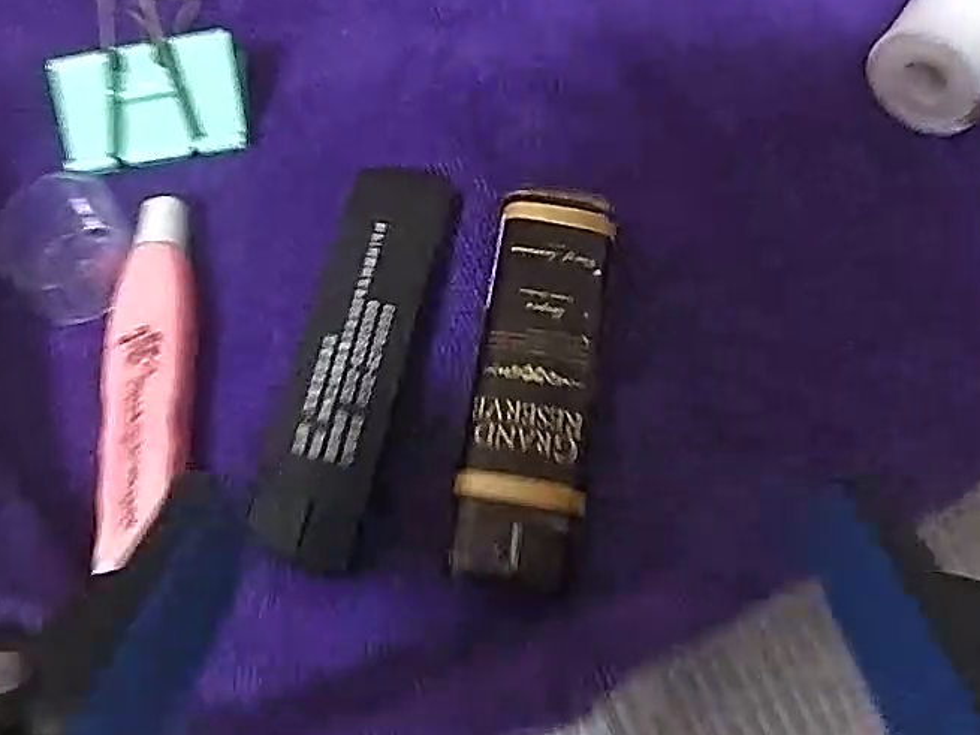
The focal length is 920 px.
<question>To move the view from the green binder clip over to the brown-gold tube located at x=540, y=357, should the camera pan left or right? Answer in JSON.</question>
<answer>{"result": "right"}</answer>
<question>Suppose the robot is aiming for the brown-gold tube located at x=540, y=357 but is positioned above the green binder clip by mistake. To fix this, should it move right or left? Answer in JSON.</question>
<answer>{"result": "right"}</answer>
<question>In a top-to-bottom list of what's in the photo, would the green binder clip be placed ahead of the pink pen-like tube located at x=150, y=337? Answer in JSON.</question>
<answer>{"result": "yes"}</answer>
<question>If the robot kept only the right half of the image, would the pink pen-like tube located at x=150, y=337 still be visible? Answer in JSON.</question>
<answer>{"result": "no"}</answer>
<question>If this picture were rotated 90 degrees clockwise, which of the green binder clip or the pink pen-like tube located at x=150, y=337 would be further left? Answer in JSON.</question>
<answer>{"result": "the pink pen-like tube"}</answer>
